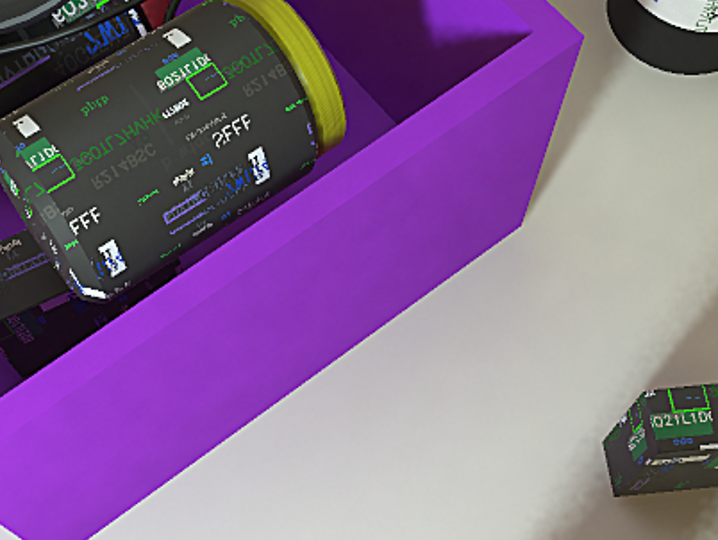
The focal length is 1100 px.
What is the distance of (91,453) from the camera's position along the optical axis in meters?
0.449

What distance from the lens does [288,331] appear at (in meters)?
0.493

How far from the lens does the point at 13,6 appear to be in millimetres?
550

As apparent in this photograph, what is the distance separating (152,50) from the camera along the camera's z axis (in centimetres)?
42.8

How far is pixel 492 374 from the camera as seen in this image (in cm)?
57.3

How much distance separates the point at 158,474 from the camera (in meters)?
0.528

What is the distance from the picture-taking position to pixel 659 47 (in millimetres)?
633

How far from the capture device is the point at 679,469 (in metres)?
0.505
